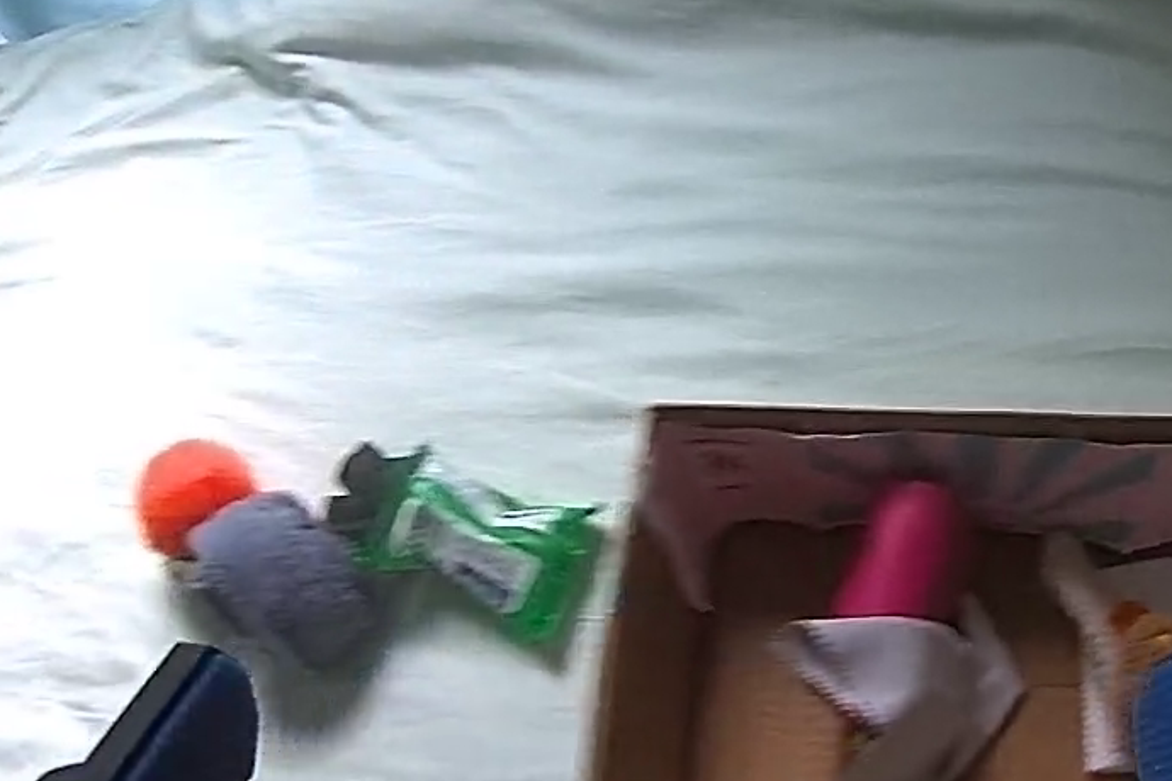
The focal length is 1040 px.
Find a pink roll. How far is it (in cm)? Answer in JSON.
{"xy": [904, 547], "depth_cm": 41.2}
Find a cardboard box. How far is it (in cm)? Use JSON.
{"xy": [634, 736], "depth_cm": 39.3}
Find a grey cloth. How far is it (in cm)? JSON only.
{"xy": [904, 713], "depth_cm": 37.8}
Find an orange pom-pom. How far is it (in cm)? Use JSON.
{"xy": [197, 493], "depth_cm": 51.1}
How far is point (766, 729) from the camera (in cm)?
44.7
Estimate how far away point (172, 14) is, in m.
0.866
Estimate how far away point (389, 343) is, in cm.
61.6
